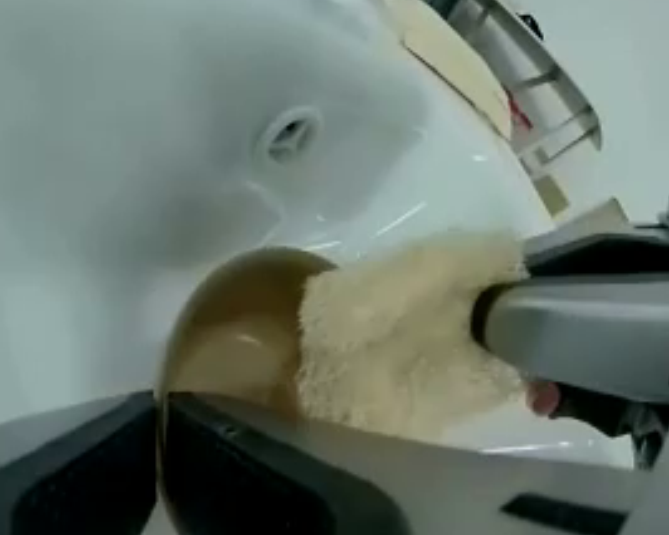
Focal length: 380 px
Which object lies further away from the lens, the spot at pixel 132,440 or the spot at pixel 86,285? The spot at pixel 86,285
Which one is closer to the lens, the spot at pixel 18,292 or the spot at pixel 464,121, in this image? The spot at pixel 18,292
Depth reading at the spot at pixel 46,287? 9.7 centimeters
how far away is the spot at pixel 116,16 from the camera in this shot 6.6 centimeters
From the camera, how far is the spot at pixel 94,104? 7.6 centimeters
